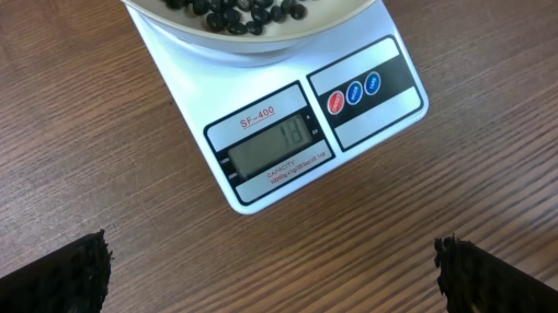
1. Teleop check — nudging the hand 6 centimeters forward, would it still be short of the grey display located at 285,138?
yes
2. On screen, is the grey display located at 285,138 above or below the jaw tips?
above
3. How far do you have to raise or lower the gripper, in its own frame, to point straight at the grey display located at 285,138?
3.2 centimeters down
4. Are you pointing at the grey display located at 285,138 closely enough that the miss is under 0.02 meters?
no
